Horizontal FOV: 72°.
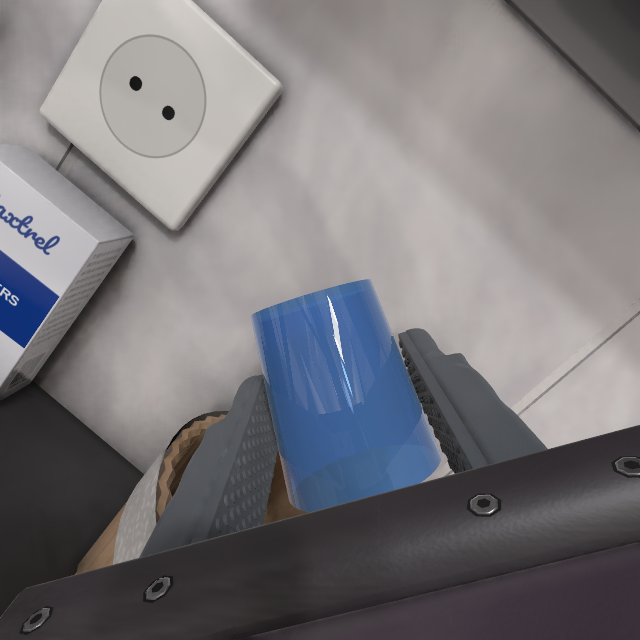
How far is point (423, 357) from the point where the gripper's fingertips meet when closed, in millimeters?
48

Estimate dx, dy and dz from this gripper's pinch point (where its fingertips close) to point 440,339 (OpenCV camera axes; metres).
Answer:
(0.050, -0.015, 0.029)

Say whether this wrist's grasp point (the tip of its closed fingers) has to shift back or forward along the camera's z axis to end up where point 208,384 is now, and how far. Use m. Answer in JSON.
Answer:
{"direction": "forward", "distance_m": 0.052}

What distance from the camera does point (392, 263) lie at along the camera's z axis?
207mm

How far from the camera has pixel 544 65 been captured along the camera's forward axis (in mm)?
180

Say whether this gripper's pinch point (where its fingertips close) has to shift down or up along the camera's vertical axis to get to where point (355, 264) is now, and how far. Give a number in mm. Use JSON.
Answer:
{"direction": "up", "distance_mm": 51}

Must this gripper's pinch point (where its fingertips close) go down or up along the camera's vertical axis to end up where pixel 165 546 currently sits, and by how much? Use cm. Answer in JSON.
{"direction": "down", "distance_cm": 2.3}

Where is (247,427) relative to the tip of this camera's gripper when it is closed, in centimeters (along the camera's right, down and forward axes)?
(-3.1, 1.0, -4.3)

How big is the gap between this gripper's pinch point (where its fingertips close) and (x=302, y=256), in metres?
0.065

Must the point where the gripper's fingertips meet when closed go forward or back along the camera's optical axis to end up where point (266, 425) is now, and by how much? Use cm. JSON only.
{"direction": "back", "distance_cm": 2.4}

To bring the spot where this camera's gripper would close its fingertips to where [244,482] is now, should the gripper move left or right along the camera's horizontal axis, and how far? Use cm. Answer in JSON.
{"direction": "left", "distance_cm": 2.9}

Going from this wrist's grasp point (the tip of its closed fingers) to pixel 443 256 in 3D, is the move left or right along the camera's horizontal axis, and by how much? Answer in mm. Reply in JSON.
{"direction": "right", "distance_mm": 49}

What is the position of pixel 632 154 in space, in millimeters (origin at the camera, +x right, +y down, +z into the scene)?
(130, -69, 183)

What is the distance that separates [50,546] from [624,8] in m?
0.321

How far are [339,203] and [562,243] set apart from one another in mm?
101

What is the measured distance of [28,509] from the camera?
0.197m

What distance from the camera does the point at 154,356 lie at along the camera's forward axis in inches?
9.31

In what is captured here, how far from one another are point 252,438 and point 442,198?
0.133 metres

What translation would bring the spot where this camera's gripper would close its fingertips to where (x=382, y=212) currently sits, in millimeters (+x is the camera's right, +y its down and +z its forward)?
(21, -74, 19)

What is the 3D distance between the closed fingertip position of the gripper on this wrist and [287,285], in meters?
0.058
